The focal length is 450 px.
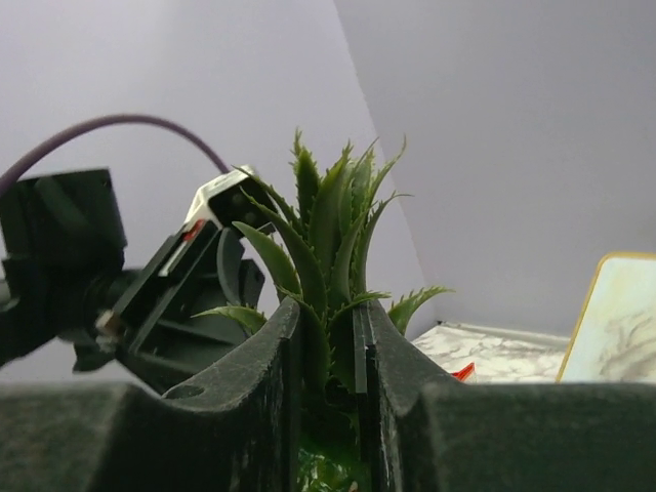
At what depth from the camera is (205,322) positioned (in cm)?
25.4

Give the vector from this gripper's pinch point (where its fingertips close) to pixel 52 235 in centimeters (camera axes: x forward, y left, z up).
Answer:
(15.5, 18.5, 2.7)

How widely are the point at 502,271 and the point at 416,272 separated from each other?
0.228 m

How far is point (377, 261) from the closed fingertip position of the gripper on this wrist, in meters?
0.800

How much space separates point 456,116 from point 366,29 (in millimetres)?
269

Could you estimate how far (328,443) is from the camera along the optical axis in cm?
12.9

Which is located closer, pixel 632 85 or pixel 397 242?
pixel 632 85

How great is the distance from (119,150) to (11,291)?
0.435 metres

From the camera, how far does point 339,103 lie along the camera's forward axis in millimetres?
902

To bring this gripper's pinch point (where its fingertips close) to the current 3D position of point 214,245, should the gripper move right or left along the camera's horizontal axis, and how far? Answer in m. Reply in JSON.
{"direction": "left", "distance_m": 0.073}

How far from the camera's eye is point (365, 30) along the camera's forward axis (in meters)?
0.871

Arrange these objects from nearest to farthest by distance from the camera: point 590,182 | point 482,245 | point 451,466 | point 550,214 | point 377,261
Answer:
point 451,466, point 590,182, point 550,214, point 482,245, point 377,261

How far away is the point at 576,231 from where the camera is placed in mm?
652

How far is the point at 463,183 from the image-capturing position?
80.3 cm

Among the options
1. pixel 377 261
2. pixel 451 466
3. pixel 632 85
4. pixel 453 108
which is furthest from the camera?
pixel 377 261

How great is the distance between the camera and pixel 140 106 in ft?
2.358

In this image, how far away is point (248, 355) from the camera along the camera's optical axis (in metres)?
0.093

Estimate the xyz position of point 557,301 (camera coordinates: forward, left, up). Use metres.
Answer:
(0.727, -0.387, -0.095)

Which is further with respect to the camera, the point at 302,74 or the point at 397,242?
the point at 397,242

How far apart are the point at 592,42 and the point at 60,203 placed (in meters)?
0.613

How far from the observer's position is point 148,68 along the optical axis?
0.725m

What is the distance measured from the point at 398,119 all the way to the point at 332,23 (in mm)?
237

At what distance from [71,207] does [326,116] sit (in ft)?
2.129

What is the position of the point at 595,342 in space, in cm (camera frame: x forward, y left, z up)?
(53.4, -33.5, -12.1)

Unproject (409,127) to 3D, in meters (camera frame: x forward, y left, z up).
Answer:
(0.869, -0.161, 0.233)

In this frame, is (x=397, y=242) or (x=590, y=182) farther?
(x=397, y=242)

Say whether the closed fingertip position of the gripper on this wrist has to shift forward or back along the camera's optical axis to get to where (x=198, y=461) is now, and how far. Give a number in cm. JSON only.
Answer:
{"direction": "back", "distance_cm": 10.9}
